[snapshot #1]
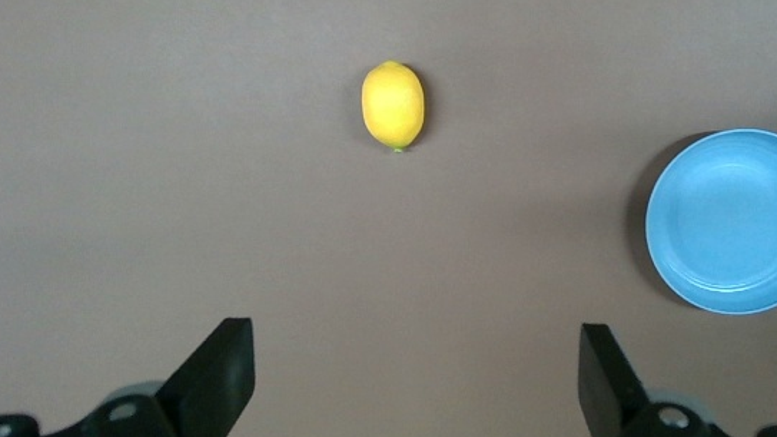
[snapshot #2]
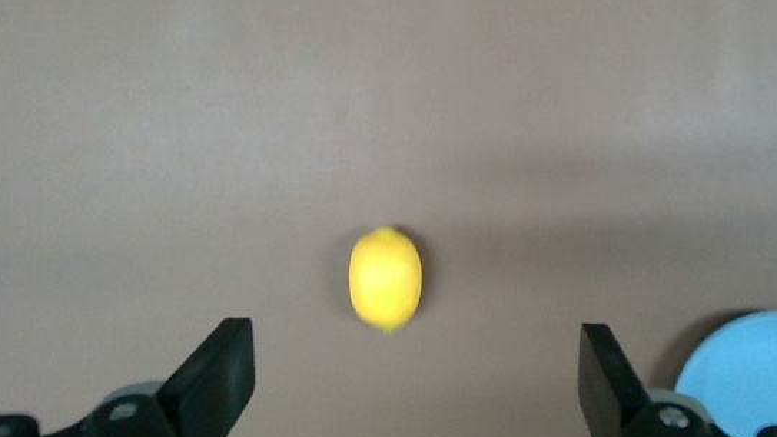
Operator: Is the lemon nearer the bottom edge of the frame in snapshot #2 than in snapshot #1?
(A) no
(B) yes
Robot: (B)
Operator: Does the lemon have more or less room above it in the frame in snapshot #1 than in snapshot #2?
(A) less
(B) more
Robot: (A)
